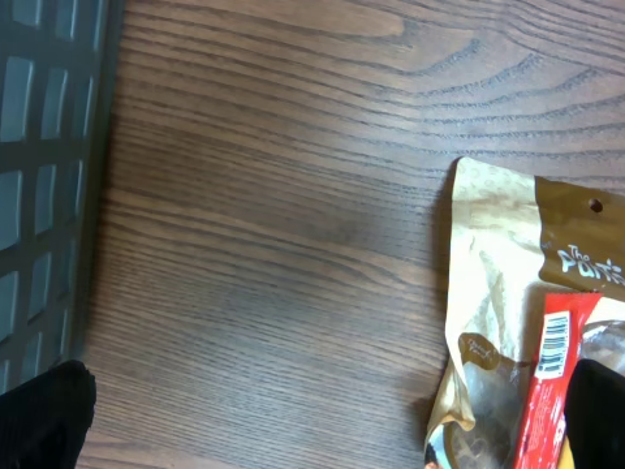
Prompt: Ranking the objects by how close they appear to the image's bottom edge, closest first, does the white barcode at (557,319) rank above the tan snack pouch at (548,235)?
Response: yes

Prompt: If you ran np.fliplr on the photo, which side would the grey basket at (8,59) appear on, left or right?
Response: right

